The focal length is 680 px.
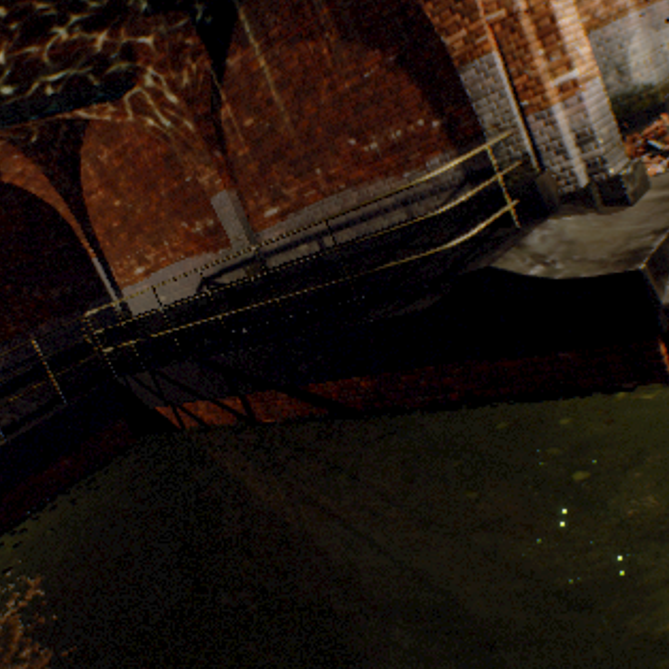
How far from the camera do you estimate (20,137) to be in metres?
11.8

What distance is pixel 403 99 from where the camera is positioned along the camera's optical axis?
9348mm

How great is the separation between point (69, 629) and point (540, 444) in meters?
8.21

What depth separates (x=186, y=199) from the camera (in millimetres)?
12496

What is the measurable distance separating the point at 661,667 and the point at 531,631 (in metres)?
1.39

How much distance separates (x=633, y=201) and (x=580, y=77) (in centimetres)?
155

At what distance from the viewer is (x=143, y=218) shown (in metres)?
13.4

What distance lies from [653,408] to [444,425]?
227 centimetres

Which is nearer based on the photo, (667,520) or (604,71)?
(667,520)

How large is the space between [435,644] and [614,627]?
238 centimetres

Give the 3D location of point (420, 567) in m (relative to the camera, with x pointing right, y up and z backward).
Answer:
(1.10, -3.20, -9.65)

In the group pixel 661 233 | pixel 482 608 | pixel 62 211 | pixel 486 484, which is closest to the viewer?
pixel 661 233

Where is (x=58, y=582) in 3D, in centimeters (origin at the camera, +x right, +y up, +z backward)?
(-466, -415, -1085)

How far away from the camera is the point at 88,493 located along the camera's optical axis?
37.7ft

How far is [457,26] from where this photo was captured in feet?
27.3

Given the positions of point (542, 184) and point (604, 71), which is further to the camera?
point (604, 71)

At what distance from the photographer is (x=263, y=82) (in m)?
10.5

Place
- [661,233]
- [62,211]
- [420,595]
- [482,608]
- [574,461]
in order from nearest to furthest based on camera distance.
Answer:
[661,233], [574,461], [482,608], [420,595], [62,211]

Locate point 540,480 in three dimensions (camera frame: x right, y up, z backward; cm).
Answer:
(218, -160, -793)

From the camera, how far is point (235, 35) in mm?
10369

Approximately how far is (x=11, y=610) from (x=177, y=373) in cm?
457

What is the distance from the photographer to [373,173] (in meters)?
10.1

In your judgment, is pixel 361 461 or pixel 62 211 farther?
pixel 62 211
